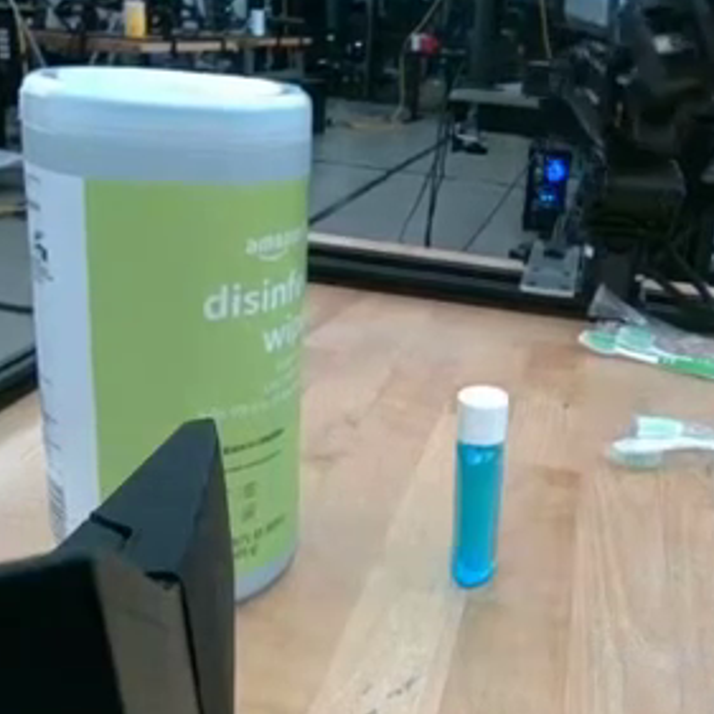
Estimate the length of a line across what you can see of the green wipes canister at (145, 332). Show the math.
Actual size ≈ 10.0 cm
Opposite edges: (35, 329), (304, 337)
Size in the image = √((304 - 35)² + (337 - 329)²) = 269 px
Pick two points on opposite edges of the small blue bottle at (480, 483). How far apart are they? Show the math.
Actual size ≈ 9.4 cm
Opposite edges: (477, 586), (483, 385)
Size in the image = √((483 - 477)² + (586 - 385)²) = 201 px
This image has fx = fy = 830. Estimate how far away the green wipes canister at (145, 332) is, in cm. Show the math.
Distance = focal length · actual size / size in the image = 830 · 10.0 / 269 = 30.9 cm
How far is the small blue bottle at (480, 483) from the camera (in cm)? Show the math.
Distance = focal length · actual size / size in the image = 830 · 9.4 / 201 = 38.8 cm
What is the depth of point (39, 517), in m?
0.395
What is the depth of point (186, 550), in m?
0.070
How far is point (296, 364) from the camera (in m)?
0.342
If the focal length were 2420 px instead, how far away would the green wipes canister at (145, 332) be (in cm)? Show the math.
Distance = focal length · actual size / size in the image = 2420 · 10.0 / 269 = 90.0 cm
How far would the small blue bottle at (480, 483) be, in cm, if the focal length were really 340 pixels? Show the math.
Distance = focal length · actual size / size in the image = 340 · 9.4 / 201 = 15.9 cm
